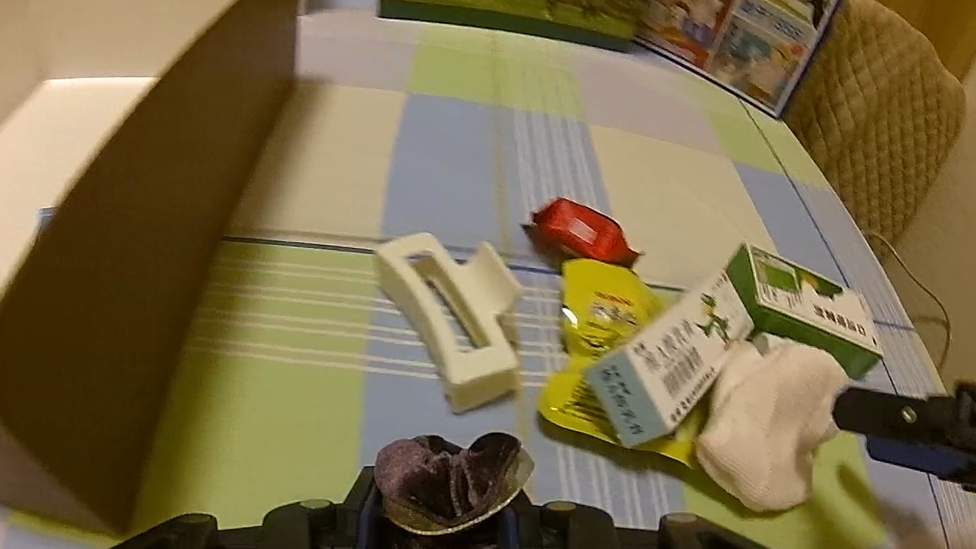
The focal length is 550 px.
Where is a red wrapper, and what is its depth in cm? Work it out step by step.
Position in the image: (564, 225)
Opposite edges: (534, 213), (639, 255)
Span in the image = sqrt((639 - 534)^2 + (255 - 213)^2) = 113 px
Real span ≈ 5.9 cm
Distance = focal length * real span / span in the image = 550 * 5.9 / 113 = 28.7 cm
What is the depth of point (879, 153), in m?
0.617
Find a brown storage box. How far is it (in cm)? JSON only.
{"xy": [111, 88], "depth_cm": 33.8}
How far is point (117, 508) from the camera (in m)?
0.167
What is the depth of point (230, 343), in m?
0.236
